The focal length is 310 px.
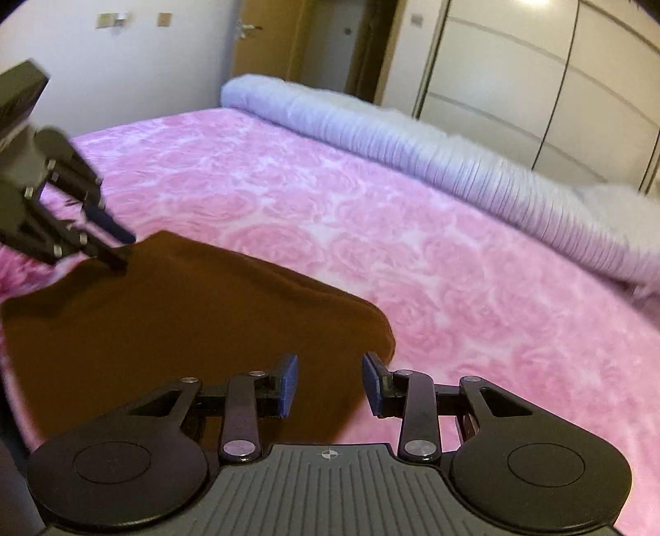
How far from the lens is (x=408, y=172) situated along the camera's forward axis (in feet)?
2.246

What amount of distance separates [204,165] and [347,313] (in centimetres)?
45.9

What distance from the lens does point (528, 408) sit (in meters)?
0.063

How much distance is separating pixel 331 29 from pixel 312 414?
127.85 inches

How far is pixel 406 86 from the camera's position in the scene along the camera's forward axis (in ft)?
5.055

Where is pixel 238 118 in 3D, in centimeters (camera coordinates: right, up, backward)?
(-29.6, 52.6, -84.3)

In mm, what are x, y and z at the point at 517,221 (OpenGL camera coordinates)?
(414, 140, -586)

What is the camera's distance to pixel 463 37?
3.956 feet

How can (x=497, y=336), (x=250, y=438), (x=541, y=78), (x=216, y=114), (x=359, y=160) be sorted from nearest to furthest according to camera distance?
1. (x=250, y=438)
2. (x=497, y=336)
3. (x=359, y=160)
4. (x=216, y=114)
5. (x=541, y=78)

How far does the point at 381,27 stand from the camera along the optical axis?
203.1 centimetres

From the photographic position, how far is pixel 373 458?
0.053 m

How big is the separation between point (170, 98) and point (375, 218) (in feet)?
5.585

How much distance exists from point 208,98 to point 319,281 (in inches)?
76.57

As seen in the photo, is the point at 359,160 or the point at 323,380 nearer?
the point at 323,380

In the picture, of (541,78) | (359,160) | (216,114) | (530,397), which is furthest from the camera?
(541,78)

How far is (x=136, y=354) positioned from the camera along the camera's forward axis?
196mm

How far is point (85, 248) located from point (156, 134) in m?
0.596

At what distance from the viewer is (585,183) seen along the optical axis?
1.171 meters

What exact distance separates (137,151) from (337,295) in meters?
0.586

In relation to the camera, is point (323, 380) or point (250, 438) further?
point (323, 380)

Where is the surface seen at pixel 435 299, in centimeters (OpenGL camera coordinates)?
(12.2, -1.8, -34.6)

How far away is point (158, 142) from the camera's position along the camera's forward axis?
594mm
